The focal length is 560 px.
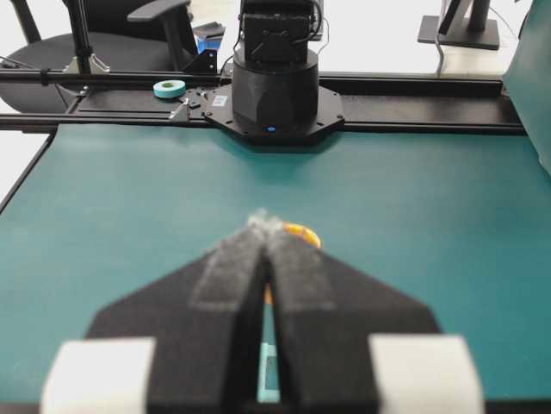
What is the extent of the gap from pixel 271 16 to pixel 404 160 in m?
0.219

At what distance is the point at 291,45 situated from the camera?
1.835 feet

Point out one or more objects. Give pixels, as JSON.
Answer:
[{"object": "closed point", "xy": [265, 222]}]

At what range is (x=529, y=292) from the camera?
17.32 inches

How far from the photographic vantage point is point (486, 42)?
3.393 feet

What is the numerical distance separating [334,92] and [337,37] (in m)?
0.389

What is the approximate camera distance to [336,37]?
106.8 centimetres

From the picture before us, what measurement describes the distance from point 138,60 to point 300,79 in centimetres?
80.6

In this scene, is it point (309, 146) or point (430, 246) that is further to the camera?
point (309, 146)

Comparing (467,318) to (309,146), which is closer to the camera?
(467,318)

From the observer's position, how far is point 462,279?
0.451 meters

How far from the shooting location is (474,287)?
444mm

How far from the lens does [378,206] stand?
544 mm

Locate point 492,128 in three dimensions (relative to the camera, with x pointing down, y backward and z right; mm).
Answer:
(-107, -689, 272)

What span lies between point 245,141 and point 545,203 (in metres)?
0.321

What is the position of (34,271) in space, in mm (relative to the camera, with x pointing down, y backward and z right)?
(44, -441, -187)

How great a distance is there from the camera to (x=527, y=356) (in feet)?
1.251

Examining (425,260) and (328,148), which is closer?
(425,260)
